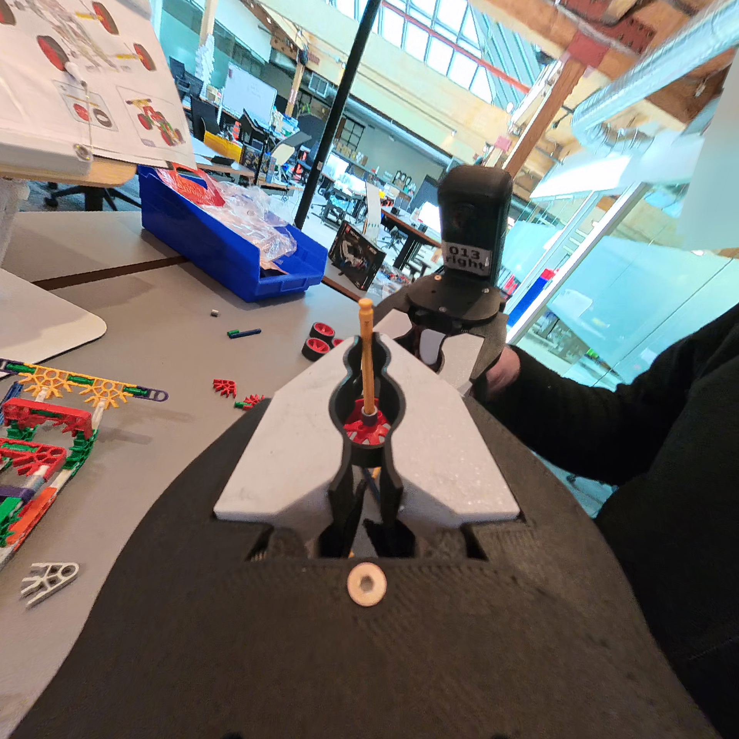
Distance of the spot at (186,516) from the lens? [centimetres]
around 6.3 cm
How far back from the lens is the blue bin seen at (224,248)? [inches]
around 20.0 in
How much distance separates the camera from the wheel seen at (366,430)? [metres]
around 0.166 m
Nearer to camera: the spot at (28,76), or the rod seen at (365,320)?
the rod seen at (365,320)
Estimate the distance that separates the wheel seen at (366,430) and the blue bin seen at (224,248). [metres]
around 0.476 m
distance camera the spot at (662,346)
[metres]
around 2.402 m
